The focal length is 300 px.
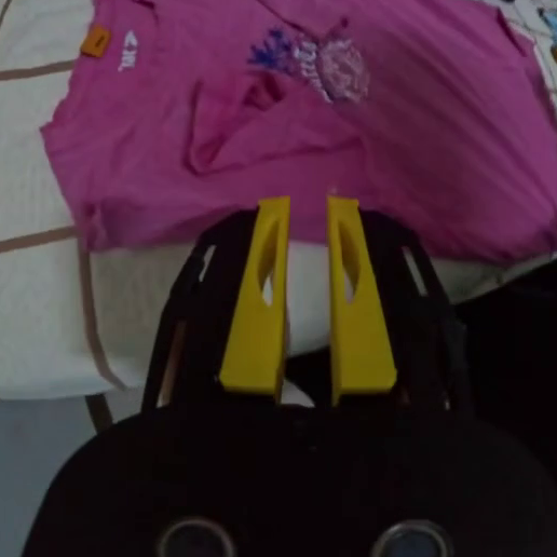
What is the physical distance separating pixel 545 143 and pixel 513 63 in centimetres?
17.9

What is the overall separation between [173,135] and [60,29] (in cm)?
22.4

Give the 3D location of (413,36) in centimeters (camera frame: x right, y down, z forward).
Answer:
(20.7, -35.3, 32.4)

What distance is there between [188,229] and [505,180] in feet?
1.519

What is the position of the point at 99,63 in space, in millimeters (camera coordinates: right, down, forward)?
(-201, -218, 236)

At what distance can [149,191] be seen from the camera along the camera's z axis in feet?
0.875

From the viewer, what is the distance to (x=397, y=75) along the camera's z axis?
32.1 centimetres

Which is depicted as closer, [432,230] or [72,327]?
[72,327]

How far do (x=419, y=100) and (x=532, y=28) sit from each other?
0.624 meters

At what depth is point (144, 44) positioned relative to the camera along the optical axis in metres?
0.247

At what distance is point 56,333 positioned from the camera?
10.42 inches

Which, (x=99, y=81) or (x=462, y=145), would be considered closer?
(x=99, y=81)

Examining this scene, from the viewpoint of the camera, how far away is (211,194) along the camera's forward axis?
0.277m

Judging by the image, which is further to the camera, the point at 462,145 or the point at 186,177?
the point at 462,145

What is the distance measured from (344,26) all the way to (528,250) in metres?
0.447

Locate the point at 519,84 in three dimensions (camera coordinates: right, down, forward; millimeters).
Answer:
(477, -348, 385)

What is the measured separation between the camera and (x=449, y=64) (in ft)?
1.119

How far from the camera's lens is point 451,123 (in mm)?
345

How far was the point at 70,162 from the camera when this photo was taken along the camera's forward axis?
0.247m

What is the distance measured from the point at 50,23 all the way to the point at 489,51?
72.3cm

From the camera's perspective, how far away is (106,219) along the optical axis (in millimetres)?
243
